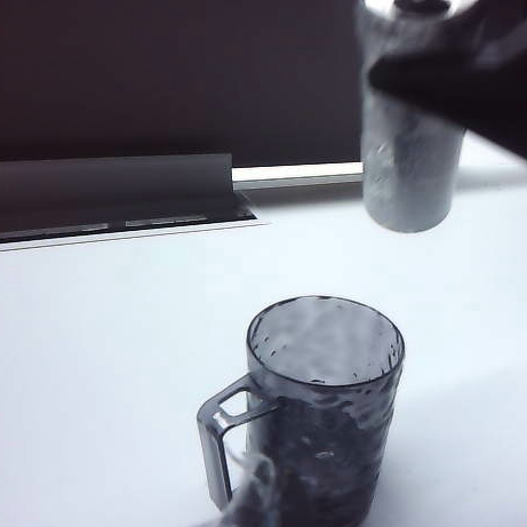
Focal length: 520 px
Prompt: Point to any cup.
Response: (325, 400)

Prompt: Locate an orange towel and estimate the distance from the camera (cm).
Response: No orange towel in view, so I can't say.

